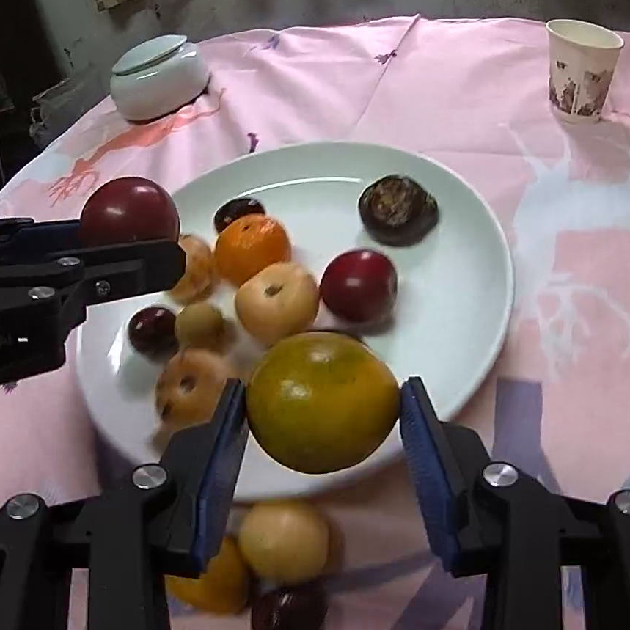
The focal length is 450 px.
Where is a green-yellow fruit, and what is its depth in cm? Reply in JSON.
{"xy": [323, 401], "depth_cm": 10.3}
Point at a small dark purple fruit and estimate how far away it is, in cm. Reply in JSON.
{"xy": [400, 213], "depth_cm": 26.5}
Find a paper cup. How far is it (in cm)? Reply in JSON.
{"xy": [583, 50], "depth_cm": 29.2}
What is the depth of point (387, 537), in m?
0.169
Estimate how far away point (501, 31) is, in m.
0.507
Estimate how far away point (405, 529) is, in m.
0.170
